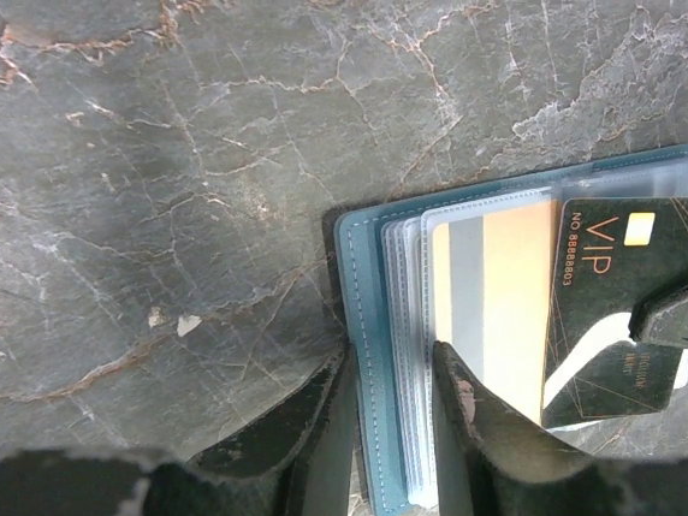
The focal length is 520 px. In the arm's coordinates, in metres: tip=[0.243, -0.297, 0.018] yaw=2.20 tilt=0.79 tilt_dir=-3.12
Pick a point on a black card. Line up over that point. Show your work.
Black card: at (636, 243)
Where the gripper would land: (387, 352)
Error right in the image ≈ 0.083 m
Error up in the image ≈ 0.027 m
Image right, in the arm's axes = (cos(yaw), sin(yaw)) = (cos(2.20), sin(2.20)) = (-0.589, 0.808)
Image up, in the arm's axes = (-sin(yaw), cos(yaw)) = (-0.808, -0.589)
Move = error right × image right + error up × image up = 0.083 × (-0.589, 0.808) + 0.027 × (-0.808, -0.589) = (-0.071, 0.051) m
Target = tip + move = (0.243, -0.297) + (-0.071, 0.051) = (0.172, -0.246) m
Distance to move = √((-0.071)² + 0.051²) = 0.087 m
Lined up to begin with (within 0.02 m)? 0.087 ≥ 0.02, so no
